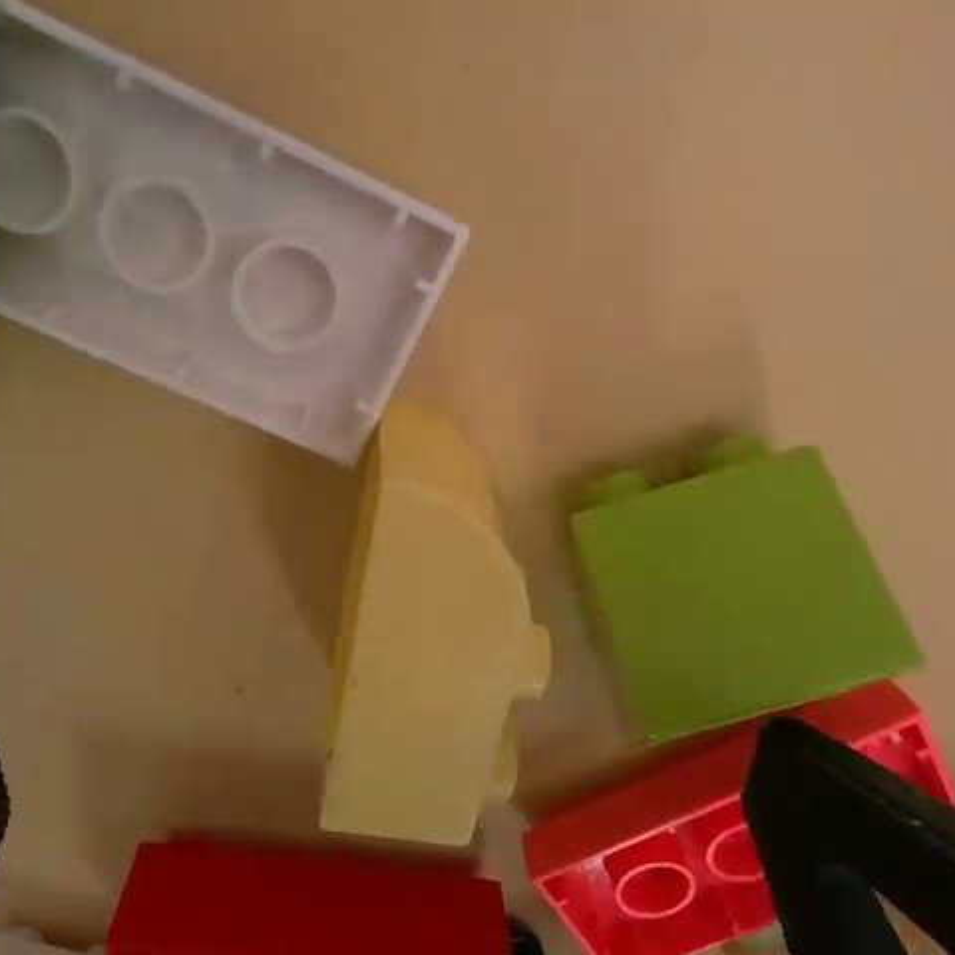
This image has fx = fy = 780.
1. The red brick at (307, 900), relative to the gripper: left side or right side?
Left
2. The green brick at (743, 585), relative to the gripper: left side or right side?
Right
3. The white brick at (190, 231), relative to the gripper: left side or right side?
Left
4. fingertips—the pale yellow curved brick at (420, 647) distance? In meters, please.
0.019 meters
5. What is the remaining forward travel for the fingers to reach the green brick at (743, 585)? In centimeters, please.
1.0 centimeters
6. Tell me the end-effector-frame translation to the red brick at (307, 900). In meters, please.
Left by 0.012 meters, down by 0.050 meters, forward by 0.018 meters
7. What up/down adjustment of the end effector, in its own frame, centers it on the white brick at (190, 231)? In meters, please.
Up by 0.060 meters
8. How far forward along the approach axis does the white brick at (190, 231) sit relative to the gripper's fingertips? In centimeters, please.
2.3 centimeters
